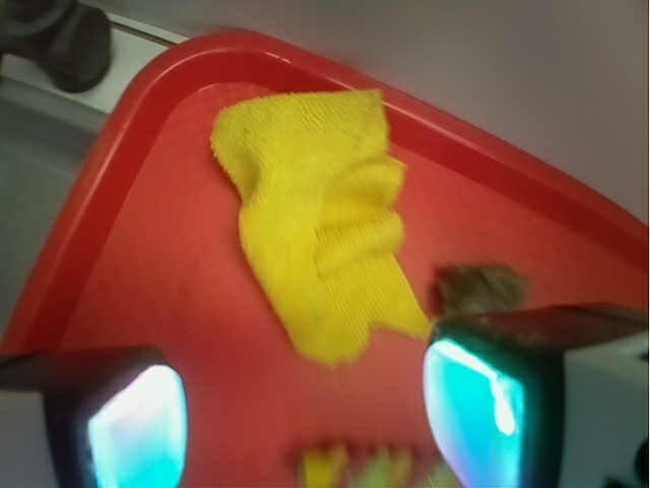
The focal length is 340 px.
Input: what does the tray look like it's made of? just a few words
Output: smooth red plastic
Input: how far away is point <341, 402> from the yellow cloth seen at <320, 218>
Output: 8.3 centimetres.
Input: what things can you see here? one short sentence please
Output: there's a yellow cloth, a blurry brownish lump and some small blurry yellowish things on a red tray, with two gripper fingers in front.
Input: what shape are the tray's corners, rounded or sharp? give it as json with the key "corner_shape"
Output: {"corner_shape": "rounded"}
